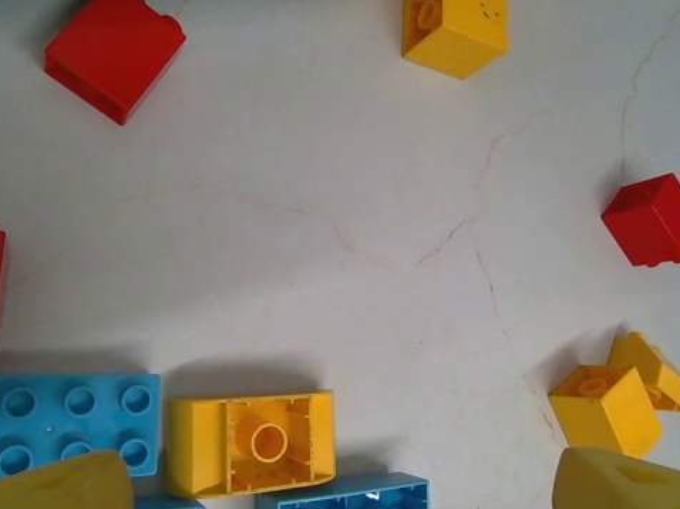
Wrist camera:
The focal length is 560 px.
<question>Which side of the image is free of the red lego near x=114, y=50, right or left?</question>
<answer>right</answer>
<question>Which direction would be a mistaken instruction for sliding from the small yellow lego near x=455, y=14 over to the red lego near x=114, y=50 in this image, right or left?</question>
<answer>right</answer>
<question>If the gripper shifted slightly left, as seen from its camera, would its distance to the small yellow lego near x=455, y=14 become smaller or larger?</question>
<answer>larger</answer>
